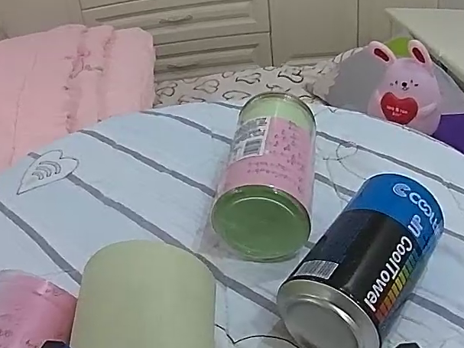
### open gripper how much for the pink-green canister near column 260, row 211?
6.1 centimetres

### Quick one: the pink cup near column 27, row 311 or the pink-green canister near column 260, row 211, which is farther out from the camera?
The pink-green canister

